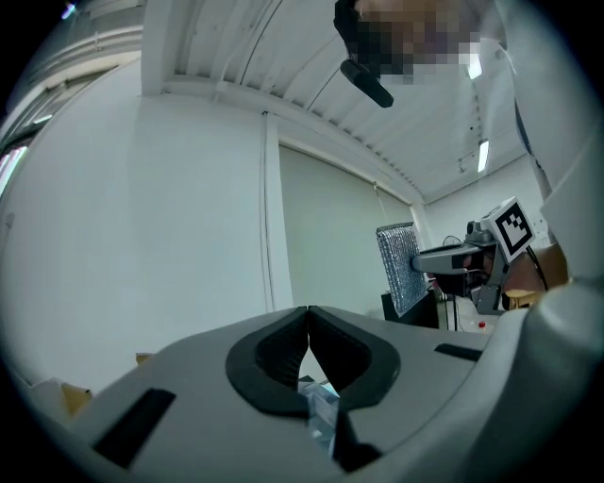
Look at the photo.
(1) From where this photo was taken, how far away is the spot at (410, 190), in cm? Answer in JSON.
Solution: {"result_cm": 295.6}
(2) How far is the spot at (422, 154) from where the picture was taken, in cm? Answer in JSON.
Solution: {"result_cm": 200.1}
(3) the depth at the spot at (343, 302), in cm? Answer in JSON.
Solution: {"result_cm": 110.2}
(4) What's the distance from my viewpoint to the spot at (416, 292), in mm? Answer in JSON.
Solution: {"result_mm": 194}
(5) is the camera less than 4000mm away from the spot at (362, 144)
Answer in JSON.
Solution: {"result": true}
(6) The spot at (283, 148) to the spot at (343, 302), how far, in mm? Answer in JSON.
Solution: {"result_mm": 1570}
